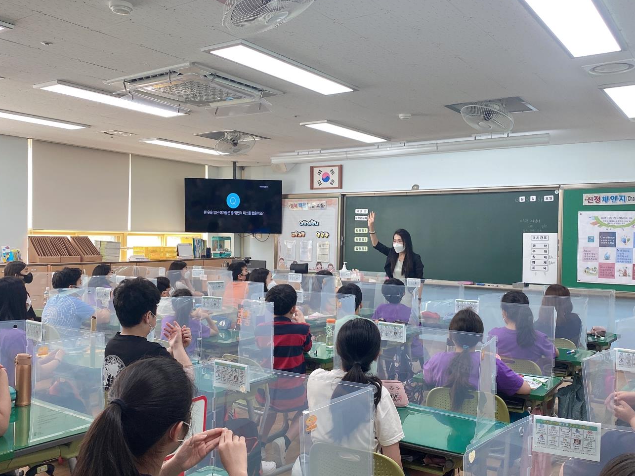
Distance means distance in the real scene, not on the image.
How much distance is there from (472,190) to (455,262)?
3.40 ft

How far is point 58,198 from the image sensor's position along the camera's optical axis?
803 centimetres

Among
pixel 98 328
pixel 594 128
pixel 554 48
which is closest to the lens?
pixel 554 48

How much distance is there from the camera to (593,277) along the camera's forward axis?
21.6 ft

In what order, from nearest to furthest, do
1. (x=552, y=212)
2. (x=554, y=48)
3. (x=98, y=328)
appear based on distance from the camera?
(x=554, y=48) → (x=98, y=328) → (x=552, y=212)

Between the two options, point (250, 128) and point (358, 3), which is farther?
point (250, 128)

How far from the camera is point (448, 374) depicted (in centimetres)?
287

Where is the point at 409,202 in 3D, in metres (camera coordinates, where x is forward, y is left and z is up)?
(8.07, -1.37, 0.53)

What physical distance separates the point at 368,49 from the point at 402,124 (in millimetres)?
2531

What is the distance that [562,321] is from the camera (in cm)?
437

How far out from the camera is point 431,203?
310 inches

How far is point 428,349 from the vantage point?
3.15 m

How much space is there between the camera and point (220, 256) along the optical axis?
32.1 feet

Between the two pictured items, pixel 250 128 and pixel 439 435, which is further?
pixel 250 128

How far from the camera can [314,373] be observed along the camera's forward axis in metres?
2.38

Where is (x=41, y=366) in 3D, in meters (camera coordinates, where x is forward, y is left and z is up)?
(2.72, 1.35, -0.63)

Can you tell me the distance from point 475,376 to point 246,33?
6.68 ft

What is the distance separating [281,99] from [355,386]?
3591mm

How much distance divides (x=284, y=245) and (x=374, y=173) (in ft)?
6.91

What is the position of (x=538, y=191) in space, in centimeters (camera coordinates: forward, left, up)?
(700, -286, 60)

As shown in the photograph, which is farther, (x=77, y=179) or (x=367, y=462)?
(x=77, y=179)

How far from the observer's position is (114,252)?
8.16 m

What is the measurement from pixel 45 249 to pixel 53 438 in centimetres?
595
